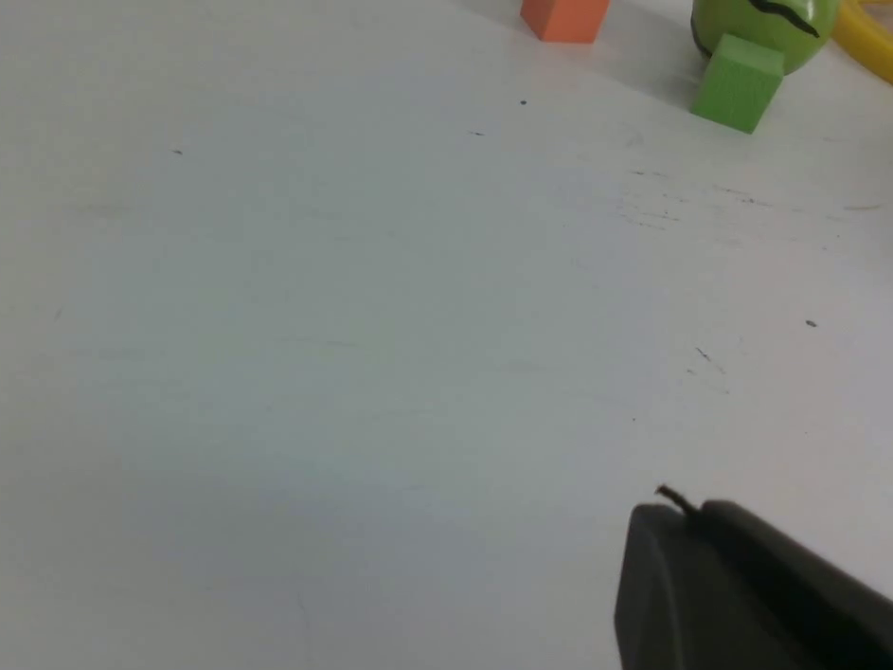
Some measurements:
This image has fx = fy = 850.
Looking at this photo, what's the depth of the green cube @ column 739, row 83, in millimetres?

459 millimetres, roughly.

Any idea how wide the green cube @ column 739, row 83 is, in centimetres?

About 4 centimetres, judging by the image.

